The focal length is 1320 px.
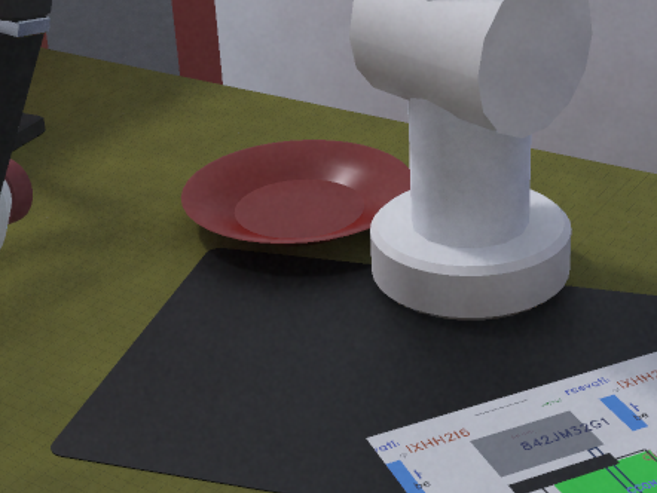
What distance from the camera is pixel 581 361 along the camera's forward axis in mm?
701

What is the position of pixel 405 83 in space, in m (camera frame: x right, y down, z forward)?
(0.041, -0.088, 0.711)

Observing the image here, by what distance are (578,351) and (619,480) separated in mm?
110

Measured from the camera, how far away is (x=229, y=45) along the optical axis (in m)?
1.44

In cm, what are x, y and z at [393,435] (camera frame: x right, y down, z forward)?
(3.2, 9.4, 65.2)

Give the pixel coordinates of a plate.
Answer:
(295, 192)

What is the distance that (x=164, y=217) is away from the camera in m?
0.88

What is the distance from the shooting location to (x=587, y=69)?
1206mm

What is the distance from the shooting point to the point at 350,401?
0.68 metres

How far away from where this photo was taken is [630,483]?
611 mm

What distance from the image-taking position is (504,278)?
0.73m

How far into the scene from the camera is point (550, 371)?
0.69 metres

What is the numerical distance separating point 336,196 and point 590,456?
308 mm
